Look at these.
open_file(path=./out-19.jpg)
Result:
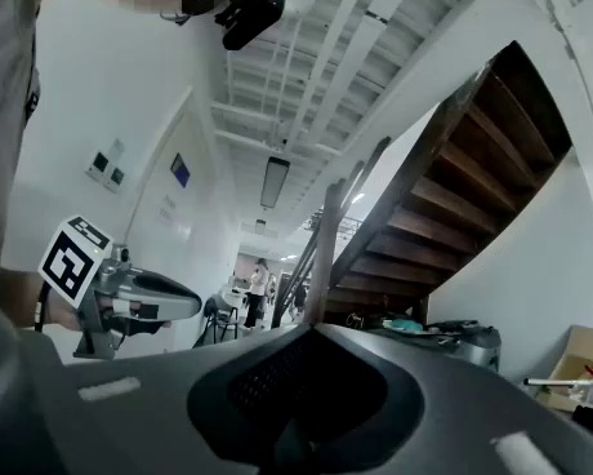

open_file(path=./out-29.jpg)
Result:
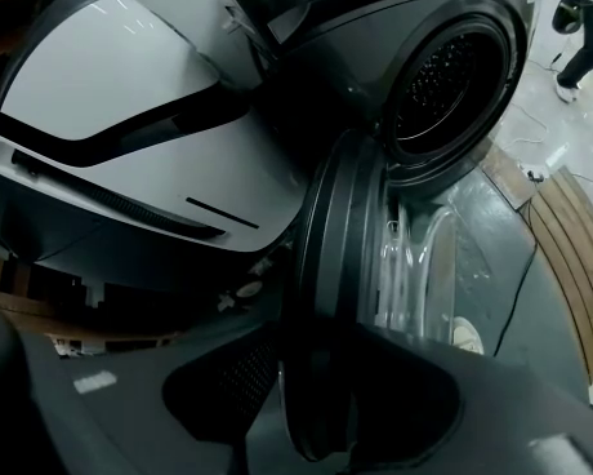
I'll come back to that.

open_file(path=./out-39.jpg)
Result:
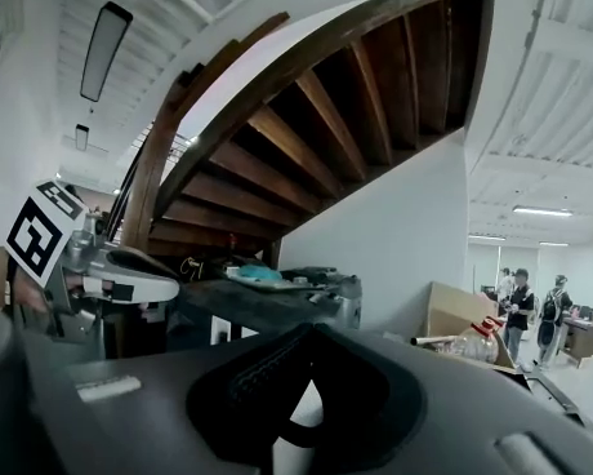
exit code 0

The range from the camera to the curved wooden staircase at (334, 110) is 96.2 centimetres.
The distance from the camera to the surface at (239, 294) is 64.4 centimetres.
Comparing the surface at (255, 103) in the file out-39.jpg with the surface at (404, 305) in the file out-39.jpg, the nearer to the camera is the surface at (255, 103) in the file out-39.jpg.
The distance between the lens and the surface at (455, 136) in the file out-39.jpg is 128.2 centimetres.
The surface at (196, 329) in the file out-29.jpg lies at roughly 111.1 centimetres from the camera.
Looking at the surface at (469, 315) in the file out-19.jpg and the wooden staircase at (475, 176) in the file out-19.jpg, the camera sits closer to the wooden staircase at (475, 176) in the file out-19.jpg.
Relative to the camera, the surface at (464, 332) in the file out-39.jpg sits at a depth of 78.0 centimetres.
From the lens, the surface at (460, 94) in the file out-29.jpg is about 36.1 centimetres away.
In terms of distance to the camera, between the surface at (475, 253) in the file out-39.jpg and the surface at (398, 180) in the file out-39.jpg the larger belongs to the surface at (475, 253) in the file out-39.jpg.
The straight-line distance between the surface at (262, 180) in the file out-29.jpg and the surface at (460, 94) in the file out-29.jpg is 62.8 centimetres.
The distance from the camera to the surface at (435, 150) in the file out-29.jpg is 43.5 centimetres.
